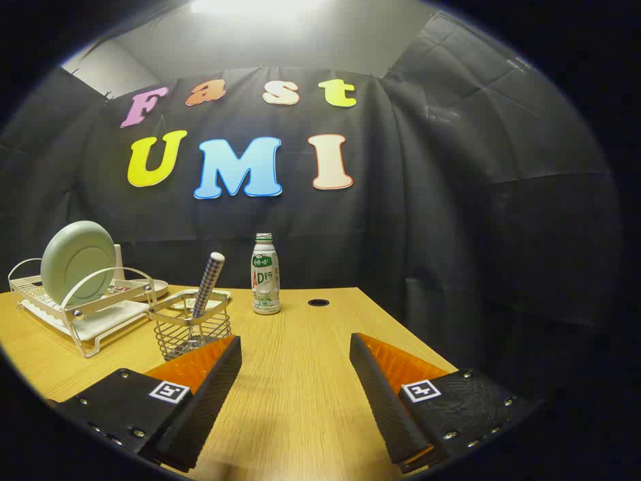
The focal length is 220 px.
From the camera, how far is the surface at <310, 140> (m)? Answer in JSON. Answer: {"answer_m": 0.882}
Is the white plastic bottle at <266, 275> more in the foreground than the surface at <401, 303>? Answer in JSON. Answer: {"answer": true}
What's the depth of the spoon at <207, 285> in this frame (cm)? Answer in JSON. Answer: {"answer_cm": 19.0}
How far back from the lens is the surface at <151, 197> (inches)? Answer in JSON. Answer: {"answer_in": 28.4}
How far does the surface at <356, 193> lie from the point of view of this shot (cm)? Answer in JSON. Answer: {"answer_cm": 88.0}
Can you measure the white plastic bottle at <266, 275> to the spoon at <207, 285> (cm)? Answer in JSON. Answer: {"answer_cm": 26.8}
